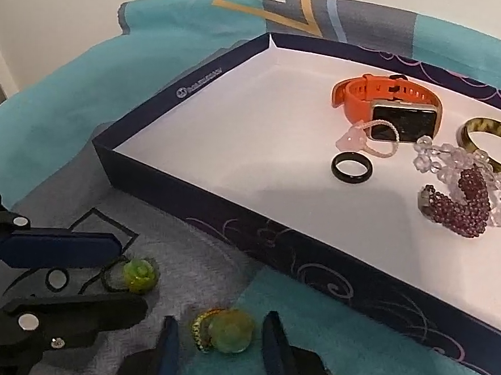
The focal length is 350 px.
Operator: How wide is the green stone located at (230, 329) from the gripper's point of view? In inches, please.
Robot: 0.7 inches.
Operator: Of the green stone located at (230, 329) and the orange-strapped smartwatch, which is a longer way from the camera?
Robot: The orange-strapped smartwatch.
